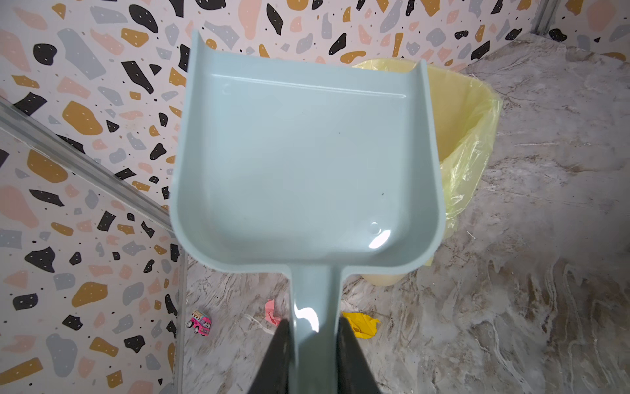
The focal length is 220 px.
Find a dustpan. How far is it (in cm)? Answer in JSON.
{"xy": [307, 186], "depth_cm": 12.1}
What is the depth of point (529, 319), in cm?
31.8
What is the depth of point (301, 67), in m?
0.129
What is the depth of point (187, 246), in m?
0.086
